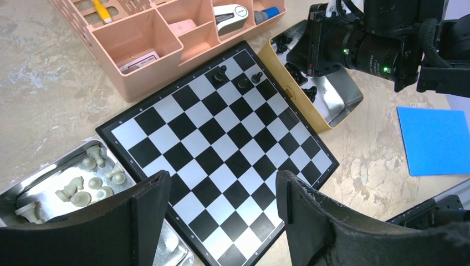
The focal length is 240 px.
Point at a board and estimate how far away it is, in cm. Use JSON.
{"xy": [219, 133], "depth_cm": 36.3}
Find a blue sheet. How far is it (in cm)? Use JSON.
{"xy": [434, 128], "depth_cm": 57.4}
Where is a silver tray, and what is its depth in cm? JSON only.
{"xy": [35, 189], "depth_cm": 27.5}
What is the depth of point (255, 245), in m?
0.34
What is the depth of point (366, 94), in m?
0.53
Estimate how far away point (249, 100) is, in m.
0.39
